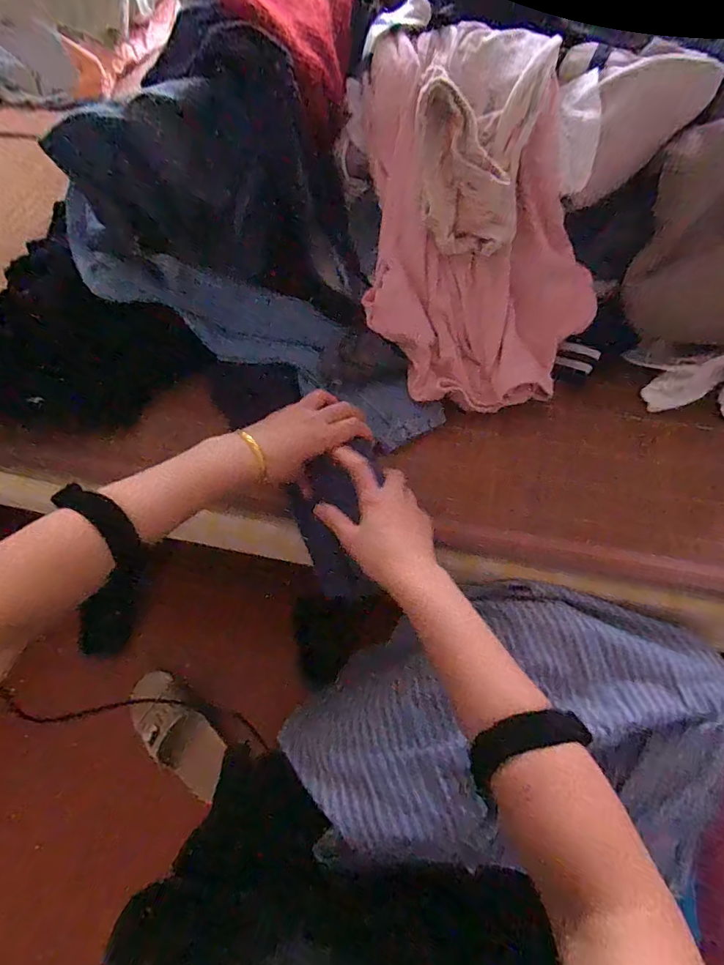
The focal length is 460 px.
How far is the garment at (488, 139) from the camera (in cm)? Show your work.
Endpoints: (488, 26), (482, 254)
Real span ~ 23.7 cm
Apparent span = sqrt((488 - 482)**2 + (254 - 26)**2) = 228 px
Distance = focal length * real span / apparent span = 460 * 23.7 / 228 = 47.8 cm
